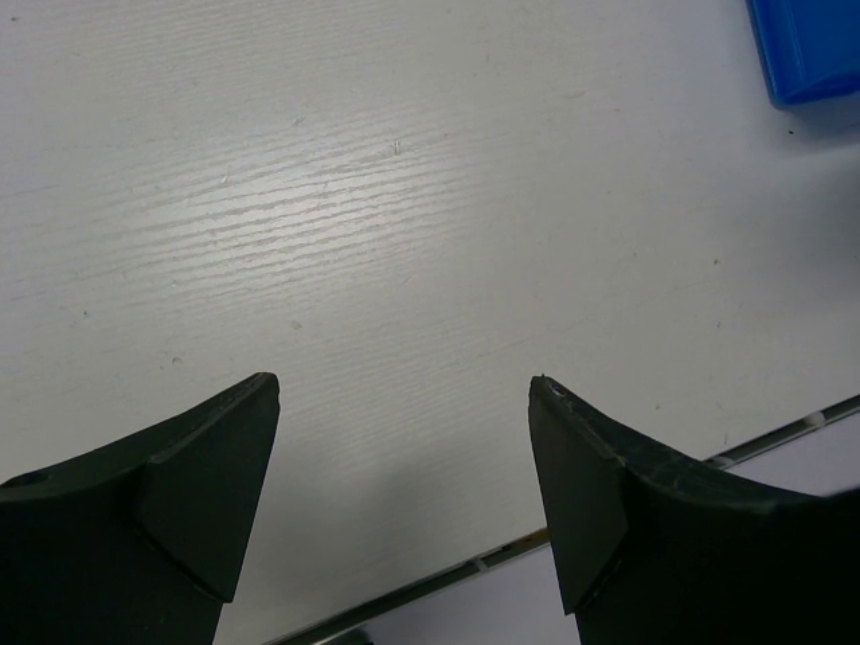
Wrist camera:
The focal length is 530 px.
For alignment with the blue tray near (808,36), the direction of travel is right.
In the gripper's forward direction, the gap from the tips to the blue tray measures 22.4 cm.
